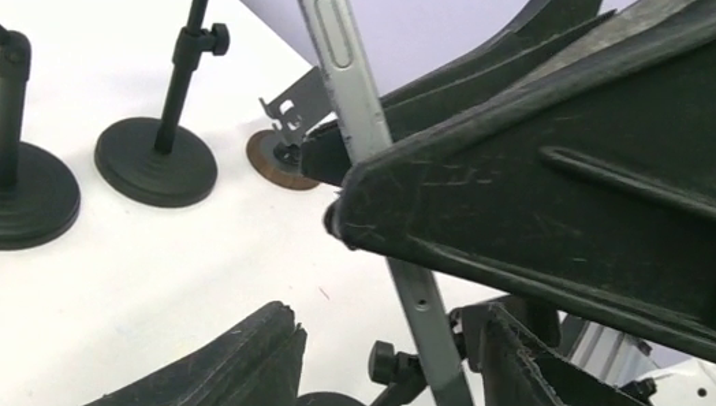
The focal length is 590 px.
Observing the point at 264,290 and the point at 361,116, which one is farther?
the point at 264,290

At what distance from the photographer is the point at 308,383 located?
504 mm

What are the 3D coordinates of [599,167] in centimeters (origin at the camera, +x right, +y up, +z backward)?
(4.2, 0.6, -9.9)

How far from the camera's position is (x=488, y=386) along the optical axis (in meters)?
0.119

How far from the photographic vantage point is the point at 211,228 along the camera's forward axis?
0.580 m

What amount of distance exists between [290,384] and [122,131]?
0.525m

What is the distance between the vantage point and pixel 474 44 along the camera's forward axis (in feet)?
2.556

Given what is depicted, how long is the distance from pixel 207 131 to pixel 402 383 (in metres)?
0.411

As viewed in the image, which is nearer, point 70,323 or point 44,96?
point 70,323

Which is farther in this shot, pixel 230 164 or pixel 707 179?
pixel 230 164

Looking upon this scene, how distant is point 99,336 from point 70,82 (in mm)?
302

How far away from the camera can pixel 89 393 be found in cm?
42.2

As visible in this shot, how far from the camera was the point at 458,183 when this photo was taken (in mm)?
100

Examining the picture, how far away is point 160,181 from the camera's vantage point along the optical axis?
576mm

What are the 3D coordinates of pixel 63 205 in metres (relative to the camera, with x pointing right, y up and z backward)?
(-0.243, -0.003, -0.513)

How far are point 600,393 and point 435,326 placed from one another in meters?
0.037

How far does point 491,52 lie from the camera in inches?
7.03

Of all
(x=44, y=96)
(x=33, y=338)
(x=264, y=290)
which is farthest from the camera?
(x=44, y=96)

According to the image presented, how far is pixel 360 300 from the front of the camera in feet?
1.971

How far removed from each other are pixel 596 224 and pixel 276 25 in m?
0.900

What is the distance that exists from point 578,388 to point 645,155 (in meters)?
0.043

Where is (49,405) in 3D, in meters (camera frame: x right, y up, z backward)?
(-0.207, -0.137, -0.405)

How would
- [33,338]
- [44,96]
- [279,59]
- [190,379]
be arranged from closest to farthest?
[190,379] → [33,338] → [44,96] → [279,59]
